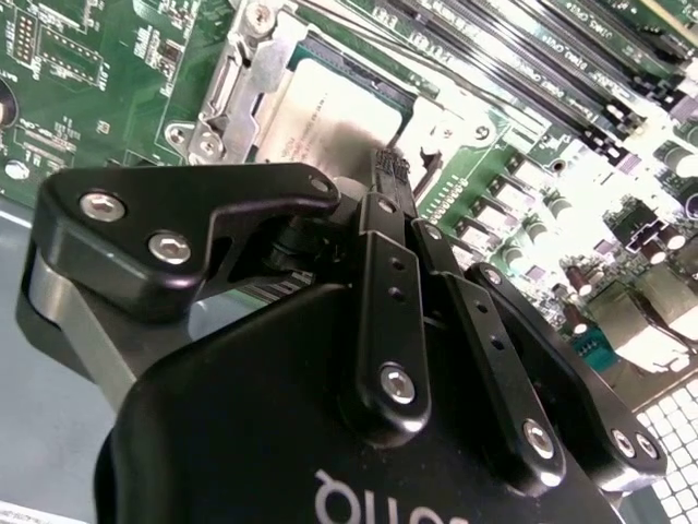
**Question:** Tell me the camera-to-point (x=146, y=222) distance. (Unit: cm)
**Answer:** about 7.6 cm

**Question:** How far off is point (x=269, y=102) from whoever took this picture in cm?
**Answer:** about 14.4 cm

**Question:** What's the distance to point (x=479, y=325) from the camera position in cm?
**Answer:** about 9.5 cm

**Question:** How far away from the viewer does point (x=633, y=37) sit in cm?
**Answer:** about 13.2 cm

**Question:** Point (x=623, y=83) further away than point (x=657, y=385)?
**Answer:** nope

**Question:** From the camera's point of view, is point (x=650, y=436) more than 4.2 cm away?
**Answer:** yep

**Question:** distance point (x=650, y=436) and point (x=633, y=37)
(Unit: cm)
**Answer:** about 11.6 cm

